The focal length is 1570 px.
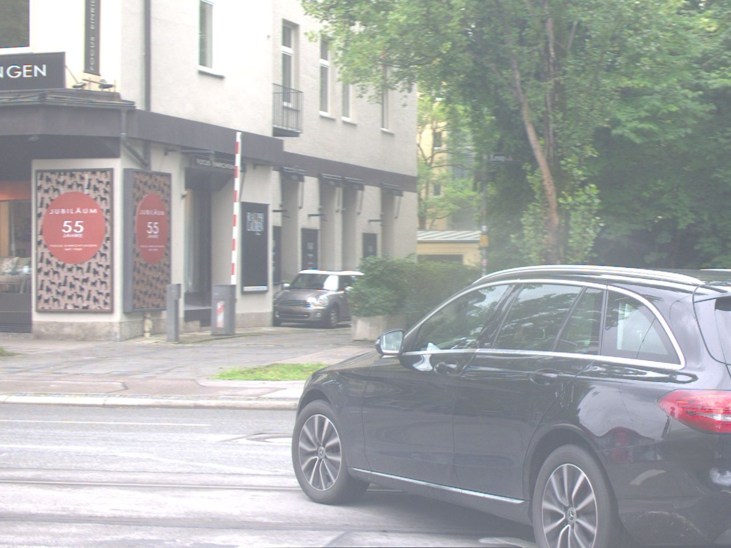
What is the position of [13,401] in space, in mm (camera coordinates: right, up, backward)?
(-4404, -1582, -19620)

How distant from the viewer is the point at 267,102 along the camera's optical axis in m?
36.1

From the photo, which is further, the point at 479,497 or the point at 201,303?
the point at 201,303

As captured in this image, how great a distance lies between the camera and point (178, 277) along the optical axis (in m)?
31.5

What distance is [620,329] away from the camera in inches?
285

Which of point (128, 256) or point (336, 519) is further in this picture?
point (128, 256)

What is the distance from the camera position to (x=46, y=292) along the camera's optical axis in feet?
102

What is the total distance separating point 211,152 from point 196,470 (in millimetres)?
22066

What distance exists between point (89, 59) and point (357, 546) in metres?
23.4

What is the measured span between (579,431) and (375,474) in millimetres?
2550

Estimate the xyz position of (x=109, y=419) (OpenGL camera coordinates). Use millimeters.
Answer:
(-2672, -1511, -16368)

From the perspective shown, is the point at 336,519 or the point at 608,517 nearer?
the point at 608,517

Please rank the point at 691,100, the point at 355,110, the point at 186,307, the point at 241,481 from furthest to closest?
the point at 355,110
the point at 186,307
the point at 691,100
the point at 241,481

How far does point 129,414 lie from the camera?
683 inches

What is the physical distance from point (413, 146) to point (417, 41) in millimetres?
28339

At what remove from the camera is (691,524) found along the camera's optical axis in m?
6.36

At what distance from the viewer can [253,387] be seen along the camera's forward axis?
20.4m

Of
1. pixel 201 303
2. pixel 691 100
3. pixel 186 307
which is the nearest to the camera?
pixel 691 100

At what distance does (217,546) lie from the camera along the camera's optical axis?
8405 mm

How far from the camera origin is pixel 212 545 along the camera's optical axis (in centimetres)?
848

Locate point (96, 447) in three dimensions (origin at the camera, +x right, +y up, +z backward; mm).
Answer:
(-2226, -1431, -13005)

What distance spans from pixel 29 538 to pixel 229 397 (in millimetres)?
10594

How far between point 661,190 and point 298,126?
11.5 metres
